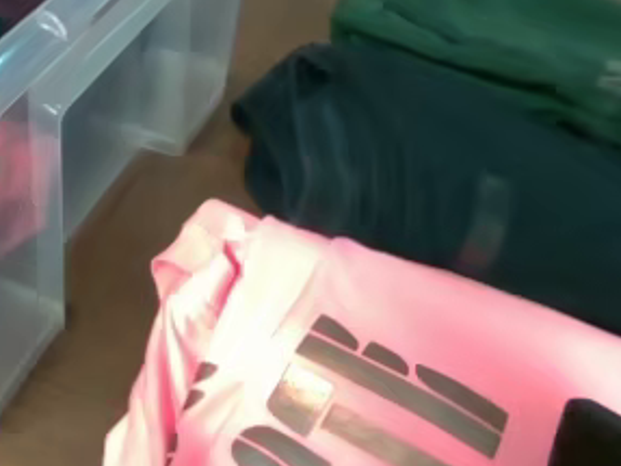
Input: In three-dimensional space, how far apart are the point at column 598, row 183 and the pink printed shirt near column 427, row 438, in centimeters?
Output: 14.4 cm.
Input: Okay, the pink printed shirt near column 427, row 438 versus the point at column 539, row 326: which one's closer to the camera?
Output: The pink printed shirt near column 427, row 438.
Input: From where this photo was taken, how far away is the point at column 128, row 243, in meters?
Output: 0.292 m.
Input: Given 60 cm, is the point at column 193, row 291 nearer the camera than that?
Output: Yes.
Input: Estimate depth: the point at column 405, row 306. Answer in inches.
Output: 9.7 in.
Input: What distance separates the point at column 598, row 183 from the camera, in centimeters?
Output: 30.1 cm.
